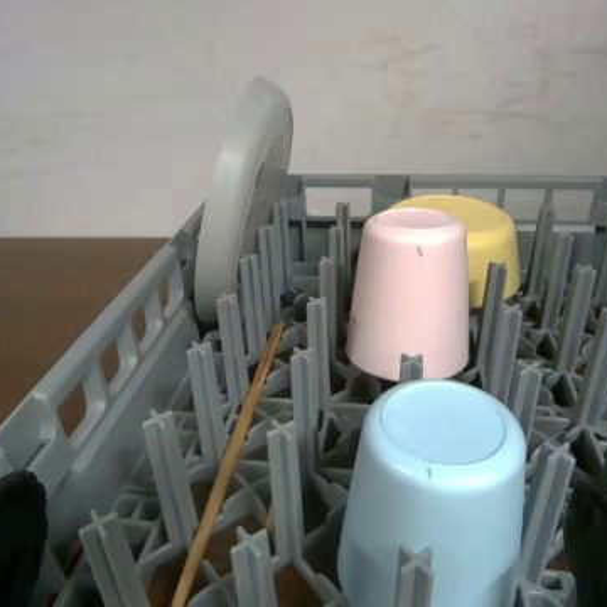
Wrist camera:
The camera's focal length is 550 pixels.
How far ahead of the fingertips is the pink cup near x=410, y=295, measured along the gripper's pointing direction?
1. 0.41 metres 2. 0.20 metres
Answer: 2. 0.20 metres
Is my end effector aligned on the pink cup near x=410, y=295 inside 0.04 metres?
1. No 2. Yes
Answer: 1. No
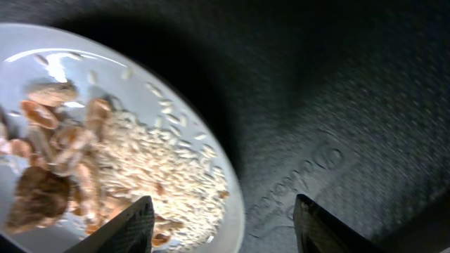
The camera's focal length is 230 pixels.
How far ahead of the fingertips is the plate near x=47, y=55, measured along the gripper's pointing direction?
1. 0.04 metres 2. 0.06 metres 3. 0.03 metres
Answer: 1. 0.04 metres
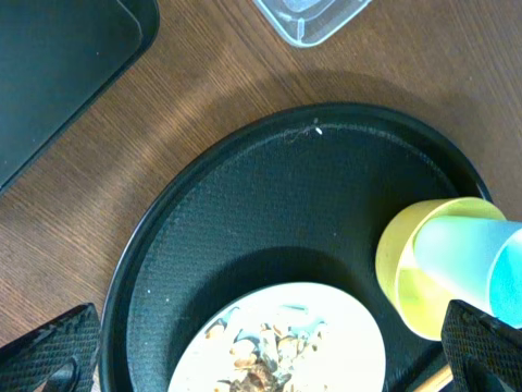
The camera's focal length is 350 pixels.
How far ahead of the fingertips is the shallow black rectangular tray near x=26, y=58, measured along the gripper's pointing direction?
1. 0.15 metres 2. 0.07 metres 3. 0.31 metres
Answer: 1. 0.15 metres
